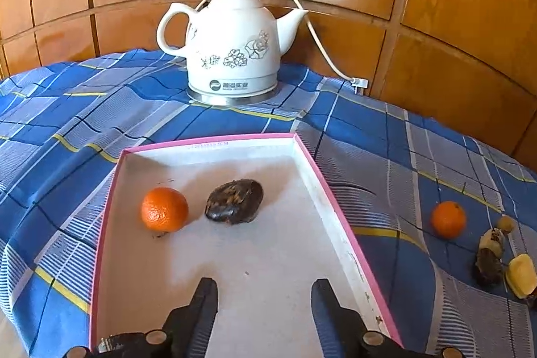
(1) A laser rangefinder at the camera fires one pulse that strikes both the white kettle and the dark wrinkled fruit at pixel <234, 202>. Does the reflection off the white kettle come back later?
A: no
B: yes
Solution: B
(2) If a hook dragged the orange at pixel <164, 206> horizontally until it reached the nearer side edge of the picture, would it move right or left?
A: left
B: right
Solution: A
